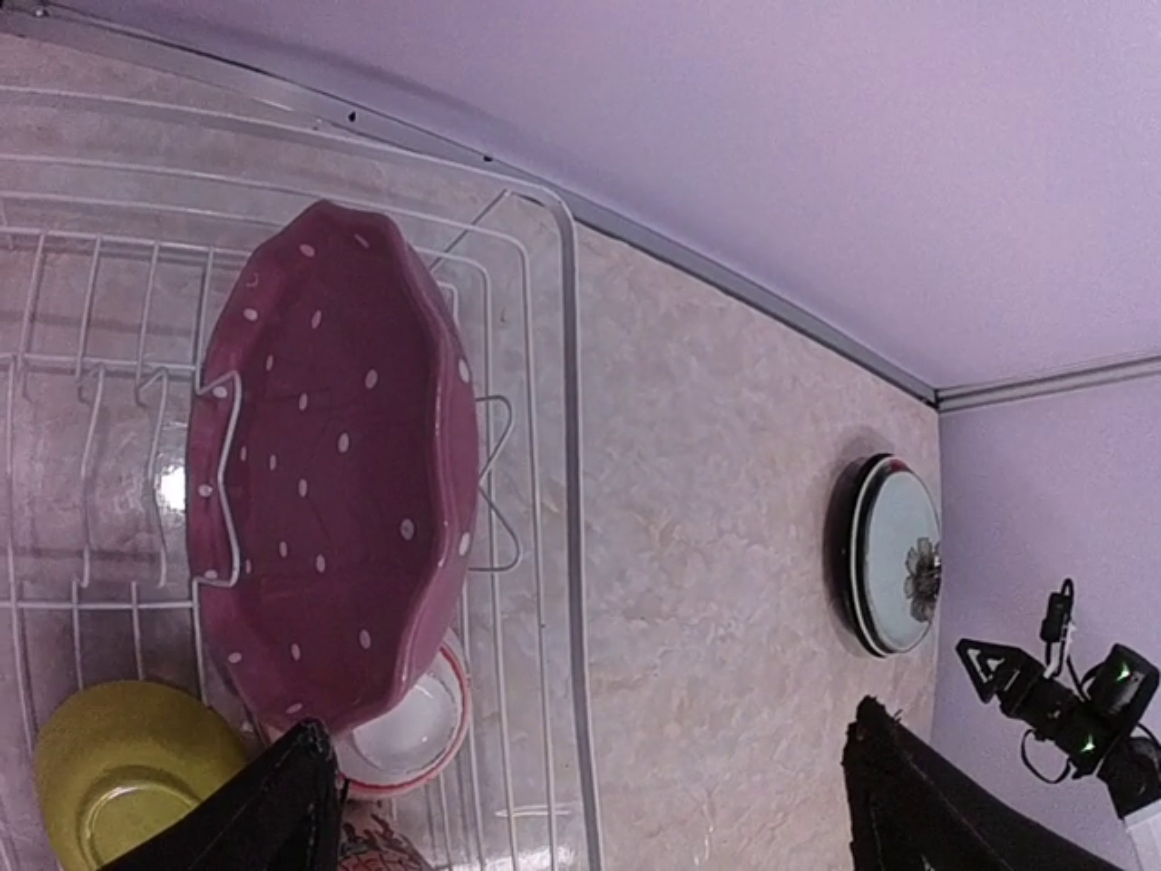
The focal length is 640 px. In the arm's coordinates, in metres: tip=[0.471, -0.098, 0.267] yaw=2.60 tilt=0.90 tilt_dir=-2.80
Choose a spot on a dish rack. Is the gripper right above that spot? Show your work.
Dish rack: pixel (138, 204)
Where the gripper would land: (389, 675)
Error right in the picture ≈ -0.099 m
Error up in the picture ≈ 0.209 m
Picture right, in the arm's axes = (cos(yaw), sin(yaw)) = (cos(2.60), sin(2.60)) = (-0.857, 0.516)
Picture up, in the arm's axes = (-sin(yaw), cos(yaw)) = (-0.516, -0.857)
Move = error right × picture right + error up × picture up = -0.099 × (-0.857, 0.516) + 0.209 × (-0.516, -0.857) = (-0.023, -0.230) m
Goal = tip + move = (0.471, -0.098) + (-0.023, -0.230) = (0.448, -0.328) m
Length of the move = √((-0.023)² + (-0.230)²) = 0.231 m
Lined up (within 0.02 m)? 0.231 ≥ 0.02, so no
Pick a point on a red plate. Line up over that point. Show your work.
Red plate: pixel (345, 467)
Where the gripper would land: (389, 675)
Error right in the picture ≈ -0.001 m
Error up in the picture ≈ 0.062 m
Picture right, in the arm's axes = (cos(yaw), sin(yaw)) = (cos(2.60), sin(2.60)) = (-0.857, 0.516)
Picture up, in the arm's axes = (-sin(yaw), cos(yaw)) = (-0.516, -0.857)
Move = error right × picture right + error up × picture up = -0.001 × (-0.857, 0.516) + 0.062 × (-0.516, -0.857) = (-0.031, -0.054) m
Goal = tip + move = (0.471, -0.098) + (-0.031, -0.054) = (0.440, -0.152) m
Length of the move = √((-0.031)² + (-0.054)²) = 0.062 m
Lined up already (within 0.02 m)? 0.062 ≥ 0.02, so no
